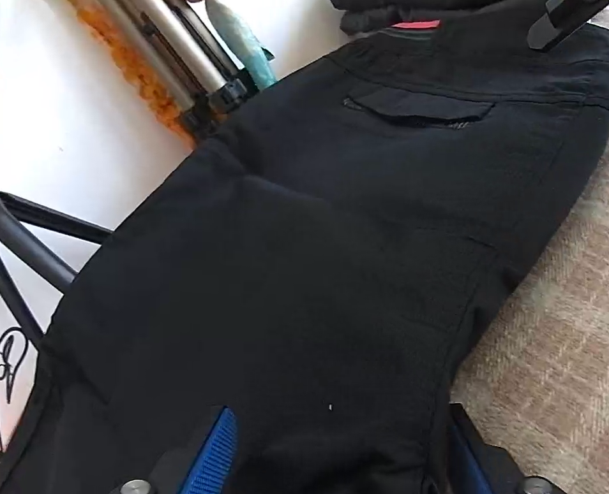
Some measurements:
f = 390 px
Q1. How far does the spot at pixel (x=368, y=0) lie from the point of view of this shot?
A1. Roughly 333 mm.

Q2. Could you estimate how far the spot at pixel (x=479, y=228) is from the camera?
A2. The camera is 143 mm from the spot at pixel (x=479, y=228).

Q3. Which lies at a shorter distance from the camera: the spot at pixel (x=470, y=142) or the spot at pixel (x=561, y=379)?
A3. The spot at pixel (x=561, y=379), it seems.

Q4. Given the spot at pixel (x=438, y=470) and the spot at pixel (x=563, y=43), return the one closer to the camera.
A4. I'd say the spot at pixel (x=438, y=470).

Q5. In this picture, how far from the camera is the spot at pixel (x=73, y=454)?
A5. It's about 184 mm away.

